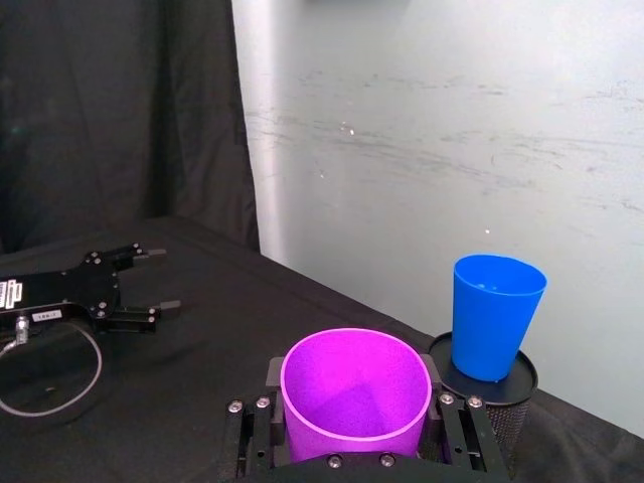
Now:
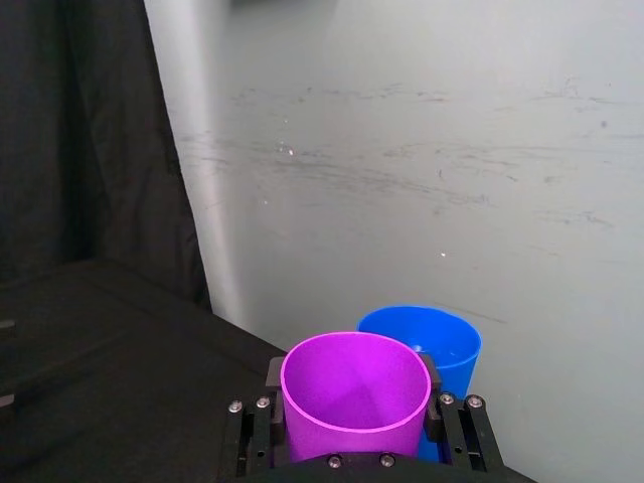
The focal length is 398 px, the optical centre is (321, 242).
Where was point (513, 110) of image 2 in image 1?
[566, 106]
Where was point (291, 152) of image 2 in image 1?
[352, 132]
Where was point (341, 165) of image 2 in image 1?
[399, 146]
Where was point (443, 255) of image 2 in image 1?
[487, 231]
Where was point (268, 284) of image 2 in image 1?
[316, 251]
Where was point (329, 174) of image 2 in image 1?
[387, 154]
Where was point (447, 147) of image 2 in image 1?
[501, 135]
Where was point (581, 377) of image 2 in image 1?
[602, 345]
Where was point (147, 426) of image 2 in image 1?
[253, 343]
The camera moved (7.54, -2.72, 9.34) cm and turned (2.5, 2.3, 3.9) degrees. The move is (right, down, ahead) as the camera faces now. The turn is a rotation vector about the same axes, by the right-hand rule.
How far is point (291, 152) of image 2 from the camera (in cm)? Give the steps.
Same point in image 1: (352, 132)
Lens distortion: small
With the camera's turn undone = (352, 132) rotated by (-2.5, -2.3, -3.9) degrees = (329, 149)
Shift in x = 329 - 291 = 38 px
Pixels from centre = 329 - 321 = 8 px
Depth = (focal length * move right - pixels from centre * move ahead) / shift = (398 * 7.54 - 8 * 9.34) / 38 = (3000.92 - 74.72) / 38 = 2926.2 / 38 = 77.0 cm
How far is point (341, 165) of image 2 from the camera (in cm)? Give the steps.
Same point in image 1: (399, 146)
Lens distortion: small
With the camera's turn undone = (399, 146) rotated by (-2.5, -2.3, -3.9) degrees = (376, 160)
Shift in x = 376 - 341 = 35 px
Pixels from centre = 376 - 321 = 55 px
Depth = (focal length * move right - pixels from centre * move ahead) / shift = (398 * 7.54 - 55 * 9.34) / 35 = (3000.92 - 513.7) / 35 = 2487.22 / 35 = 71.1 cm
